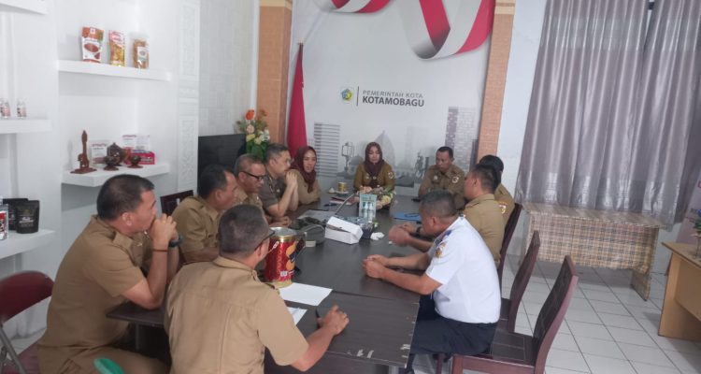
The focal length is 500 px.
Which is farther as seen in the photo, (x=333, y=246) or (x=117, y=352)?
(x=333, y=246)

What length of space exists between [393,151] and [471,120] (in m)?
0.92

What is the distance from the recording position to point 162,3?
12.1 feet

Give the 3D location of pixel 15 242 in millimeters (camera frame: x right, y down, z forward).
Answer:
(-1703, 283, 2541)

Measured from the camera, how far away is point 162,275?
1.74 m

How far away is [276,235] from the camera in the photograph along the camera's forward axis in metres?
1.99

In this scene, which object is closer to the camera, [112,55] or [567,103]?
[112,55]

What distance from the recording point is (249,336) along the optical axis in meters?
1.39

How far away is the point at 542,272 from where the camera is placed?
16.1ft

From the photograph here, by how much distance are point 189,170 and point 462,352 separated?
2750mm

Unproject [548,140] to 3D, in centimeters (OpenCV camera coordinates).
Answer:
(203, -48, 514)

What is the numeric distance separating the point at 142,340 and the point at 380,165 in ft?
11.5

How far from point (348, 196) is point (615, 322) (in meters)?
2.28

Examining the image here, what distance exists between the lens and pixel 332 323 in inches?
64.7

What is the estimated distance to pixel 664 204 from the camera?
506 cm

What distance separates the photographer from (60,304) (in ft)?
5.61

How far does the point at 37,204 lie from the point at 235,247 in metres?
1.81

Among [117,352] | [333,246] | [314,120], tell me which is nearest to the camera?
[117,352]

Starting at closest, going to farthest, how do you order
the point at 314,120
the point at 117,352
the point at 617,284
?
the point at 117,352
the point at 617,284
the point at 314,120

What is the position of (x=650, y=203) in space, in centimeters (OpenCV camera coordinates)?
(304, 17, 508)

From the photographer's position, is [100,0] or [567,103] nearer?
[100,0]

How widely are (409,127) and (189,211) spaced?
3.55 m

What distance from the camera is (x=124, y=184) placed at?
176cm
